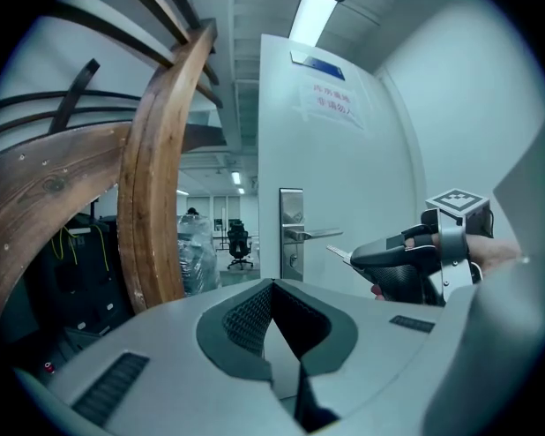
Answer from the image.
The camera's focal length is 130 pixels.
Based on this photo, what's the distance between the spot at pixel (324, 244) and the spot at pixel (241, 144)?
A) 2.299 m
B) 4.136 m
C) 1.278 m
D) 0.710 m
A
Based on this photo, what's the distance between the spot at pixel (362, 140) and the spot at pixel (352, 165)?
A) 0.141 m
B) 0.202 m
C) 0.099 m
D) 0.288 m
A
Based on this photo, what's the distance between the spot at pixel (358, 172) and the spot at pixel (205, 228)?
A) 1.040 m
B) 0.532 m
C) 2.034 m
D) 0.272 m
A
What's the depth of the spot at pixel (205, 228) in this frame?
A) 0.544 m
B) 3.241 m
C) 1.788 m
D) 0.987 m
D
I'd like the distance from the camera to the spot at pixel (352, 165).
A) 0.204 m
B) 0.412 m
B
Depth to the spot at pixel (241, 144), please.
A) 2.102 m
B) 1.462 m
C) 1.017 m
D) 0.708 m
A
